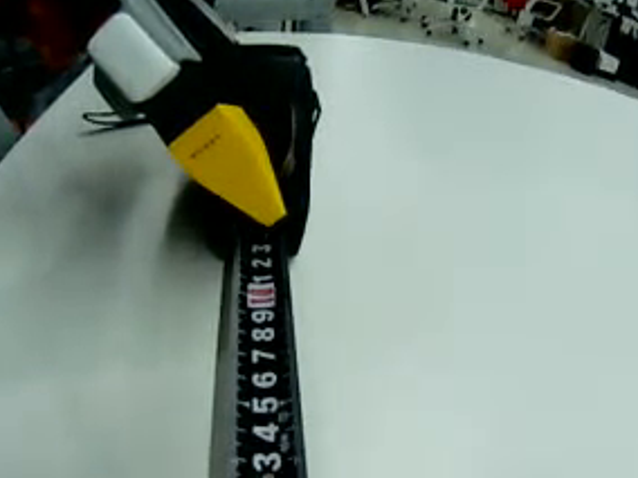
measured depth of point (360, 90)	16.2 in
foreground pick, point (477, 99) vs point (68, 407)	point (68, 407)
distance between point (477, 99) and point (564, 1)	178.2 in
viewer distance to point (504, 443)	6.1 in
Euclidean point (68, 407)–point (392, 331)	5.2 in
foreground pick, point (564, 1) vs point (392, 331)	point (392, 331)
